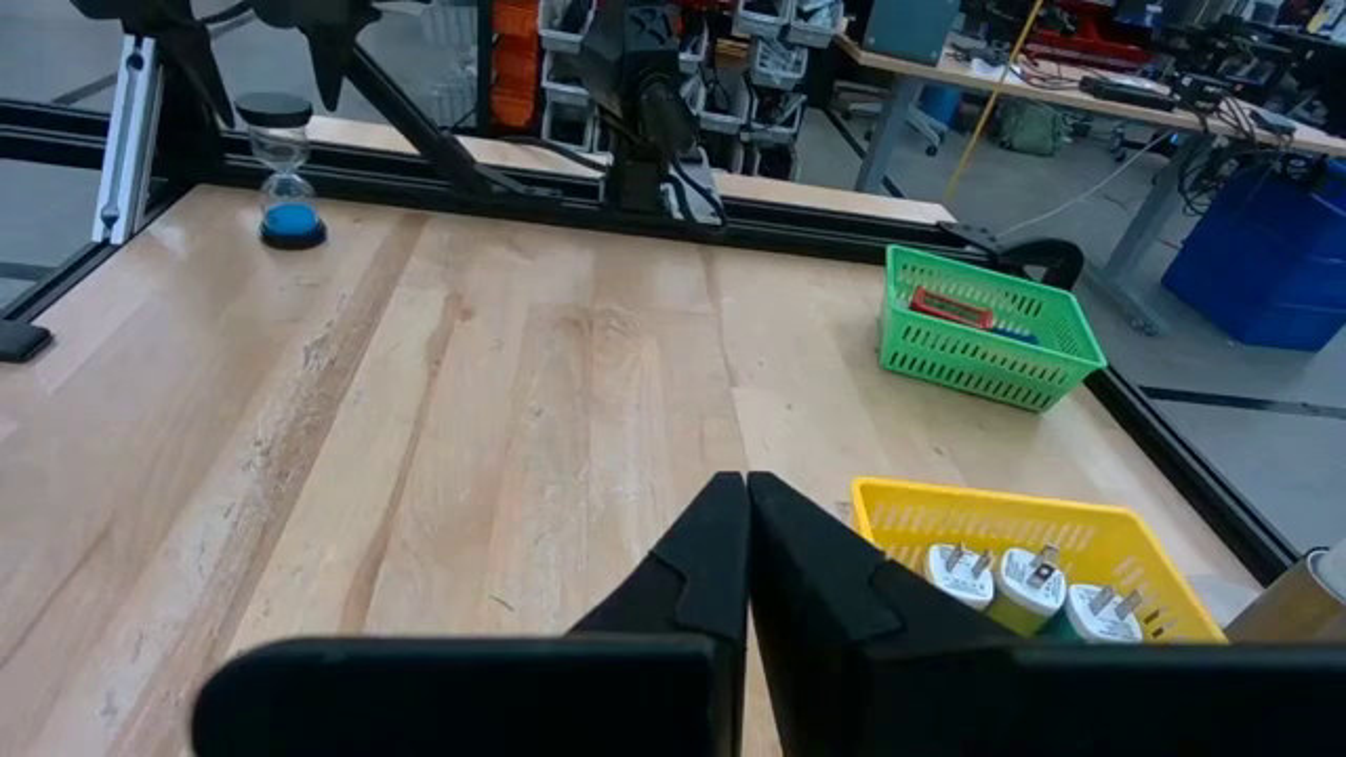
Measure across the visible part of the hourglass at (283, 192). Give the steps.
True span ~ 10.6 cm
Edges: (271, 93), (290, 250)
Apparent span = sqrt((290 - 271)**2 + (250 - 93)**2) = 158 px
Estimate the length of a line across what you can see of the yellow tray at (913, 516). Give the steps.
True span ~ 15.6 cm
Edges: (852, 492), (1191, 590)
Apparent span = sqrt((1191 - 852)**2 + (590 - 492)**2) = 353 px
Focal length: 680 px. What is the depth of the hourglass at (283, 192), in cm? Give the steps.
Distance = focal length * true span / apparent span = 680 * 10.6 / 158 = 45.6 cm
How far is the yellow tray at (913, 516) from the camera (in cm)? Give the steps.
Distance = focal length * true span / apparent span = 680 * 15.6 / 353 = 30.1 cm
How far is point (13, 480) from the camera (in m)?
0.307
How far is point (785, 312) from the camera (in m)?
0.551
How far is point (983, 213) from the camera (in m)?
3.125
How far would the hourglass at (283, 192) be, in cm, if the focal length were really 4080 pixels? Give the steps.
Distance = focal length * true span / apparent span = 4080 * 10.6 / 158 = 273.7 cm
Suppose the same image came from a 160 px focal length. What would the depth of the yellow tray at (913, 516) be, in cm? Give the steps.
Distance = focal length * true span / apparent span = 160 * 15.6 / 353 = 7.1 cm
